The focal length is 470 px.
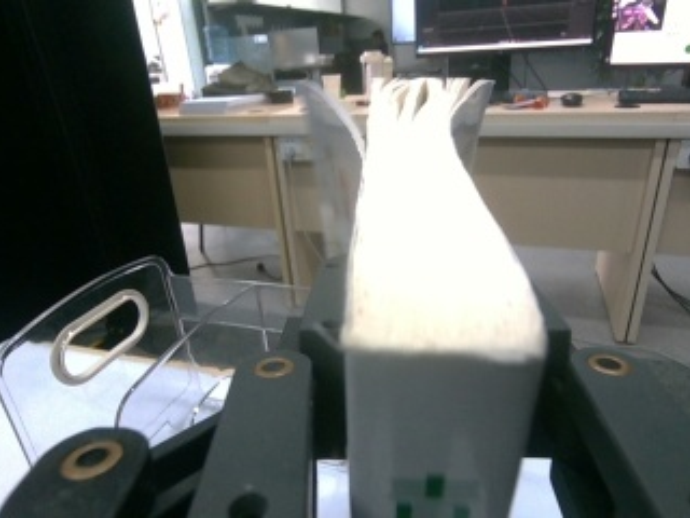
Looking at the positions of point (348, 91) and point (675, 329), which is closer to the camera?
point (675, 329)

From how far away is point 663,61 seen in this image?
139.5cm

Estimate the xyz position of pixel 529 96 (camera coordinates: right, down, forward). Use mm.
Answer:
(593, -522, 1467)

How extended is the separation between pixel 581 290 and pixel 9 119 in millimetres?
1966

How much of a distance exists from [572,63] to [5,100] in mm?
1797

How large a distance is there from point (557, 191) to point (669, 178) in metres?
0.287

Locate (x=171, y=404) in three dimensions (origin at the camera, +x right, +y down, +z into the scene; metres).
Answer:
(-0.118, 0.099, 0.325)

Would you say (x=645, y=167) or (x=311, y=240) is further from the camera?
(x=311, y=240)

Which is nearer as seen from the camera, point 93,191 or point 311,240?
point 93,191

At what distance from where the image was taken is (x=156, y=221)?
150.7 cm

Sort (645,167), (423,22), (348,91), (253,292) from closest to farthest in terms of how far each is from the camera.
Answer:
(253,292)
(645,167)
(423,22)
(348,91)

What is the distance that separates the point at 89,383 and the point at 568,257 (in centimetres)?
211.7

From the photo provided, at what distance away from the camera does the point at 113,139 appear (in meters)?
1.388

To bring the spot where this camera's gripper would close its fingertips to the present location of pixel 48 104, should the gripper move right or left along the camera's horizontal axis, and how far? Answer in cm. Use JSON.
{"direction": "left", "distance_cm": 80.6}

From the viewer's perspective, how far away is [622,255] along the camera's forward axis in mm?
1485

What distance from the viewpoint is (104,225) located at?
1473 mm

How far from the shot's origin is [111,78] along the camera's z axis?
1.313 m

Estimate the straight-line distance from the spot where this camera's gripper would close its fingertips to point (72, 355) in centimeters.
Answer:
28.5

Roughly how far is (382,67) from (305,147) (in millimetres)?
426

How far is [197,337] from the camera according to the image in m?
0.379

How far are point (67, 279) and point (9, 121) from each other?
49.1 centimetres

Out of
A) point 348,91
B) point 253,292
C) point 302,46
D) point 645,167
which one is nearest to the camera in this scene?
point 253,292

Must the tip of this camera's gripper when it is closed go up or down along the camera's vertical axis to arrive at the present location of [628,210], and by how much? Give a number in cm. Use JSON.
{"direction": "up", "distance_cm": 15.0}

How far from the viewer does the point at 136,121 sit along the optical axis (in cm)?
136.5

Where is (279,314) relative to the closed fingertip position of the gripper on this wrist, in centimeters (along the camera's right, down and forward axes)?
(-6.5, 3.3, 24.6)

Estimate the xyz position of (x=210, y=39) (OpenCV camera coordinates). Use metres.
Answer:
(-1.287, -2.106, 4.574)

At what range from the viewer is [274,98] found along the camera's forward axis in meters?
1.809
